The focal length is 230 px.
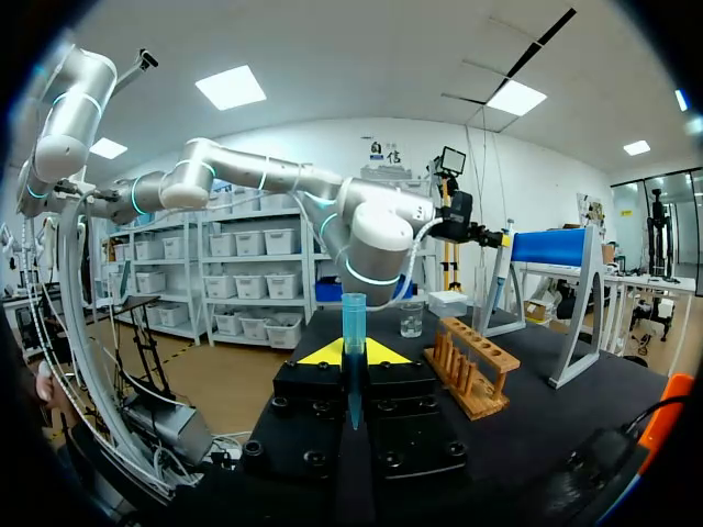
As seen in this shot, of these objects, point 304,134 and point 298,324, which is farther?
point 304,134

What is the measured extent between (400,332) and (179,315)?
2.857m

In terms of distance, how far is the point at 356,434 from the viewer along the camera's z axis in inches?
9.57

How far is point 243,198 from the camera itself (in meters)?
2.016

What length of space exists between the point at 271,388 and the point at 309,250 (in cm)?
120.0

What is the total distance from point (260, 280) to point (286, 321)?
0.473 metres

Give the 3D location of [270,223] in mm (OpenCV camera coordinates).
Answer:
(-941, -364, 2415)

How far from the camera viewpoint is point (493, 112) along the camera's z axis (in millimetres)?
2100

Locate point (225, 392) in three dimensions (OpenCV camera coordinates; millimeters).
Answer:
(-950, 991, 1273)

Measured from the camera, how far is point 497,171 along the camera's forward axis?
8.485 ft

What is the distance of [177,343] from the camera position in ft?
6.344

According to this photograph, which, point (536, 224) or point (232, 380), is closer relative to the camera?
point (232, 380)

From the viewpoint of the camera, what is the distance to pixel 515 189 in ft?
8.517

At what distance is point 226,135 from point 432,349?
3.383 metres

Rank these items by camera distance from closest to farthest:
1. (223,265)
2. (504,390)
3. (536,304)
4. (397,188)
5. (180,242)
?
(504,390) → (397,188) → (536,304) → (180,242) → (223,265)

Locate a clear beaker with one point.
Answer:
(412, 318)

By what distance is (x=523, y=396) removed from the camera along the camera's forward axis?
24.6 cm

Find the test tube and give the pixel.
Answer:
(352, 313)

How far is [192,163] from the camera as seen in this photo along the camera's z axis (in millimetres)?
429
